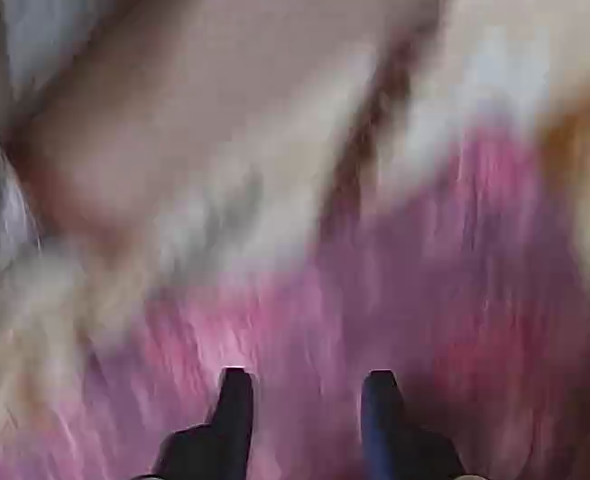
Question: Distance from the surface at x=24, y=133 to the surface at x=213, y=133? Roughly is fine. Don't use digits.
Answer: Eighteen centimetres.

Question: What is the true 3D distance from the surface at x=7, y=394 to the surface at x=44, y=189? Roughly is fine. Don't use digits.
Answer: Twenty-two centimetres.

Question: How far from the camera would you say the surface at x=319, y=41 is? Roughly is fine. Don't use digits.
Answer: Thirty-five centimetres.

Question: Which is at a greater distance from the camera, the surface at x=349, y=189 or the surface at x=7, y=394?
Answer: The surface at x=7, y=394.

